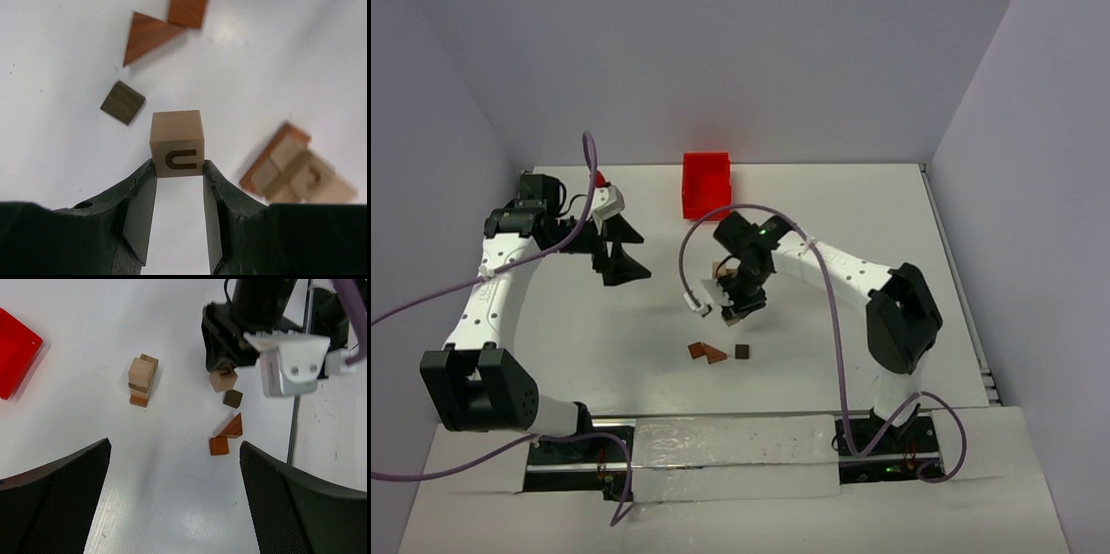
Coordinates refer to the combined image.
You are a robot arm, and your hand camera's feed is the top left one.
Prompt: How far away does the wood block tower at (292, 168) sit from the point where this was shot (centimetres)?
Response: About 19.6 cm.

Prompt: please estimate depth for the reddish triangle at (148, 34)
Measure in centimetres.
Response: About 16.9 cm.

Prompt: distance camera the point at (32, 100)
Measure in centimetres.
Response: About 21.2 cm.

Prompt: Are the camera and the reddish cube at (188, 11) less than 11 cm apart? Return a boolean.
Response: False

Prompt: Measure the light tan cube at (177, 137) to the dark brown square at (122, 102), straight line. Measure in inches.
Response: About 3.8 in.

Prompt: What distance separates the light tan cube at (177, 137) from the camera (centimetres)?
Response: About 12.9 cm.

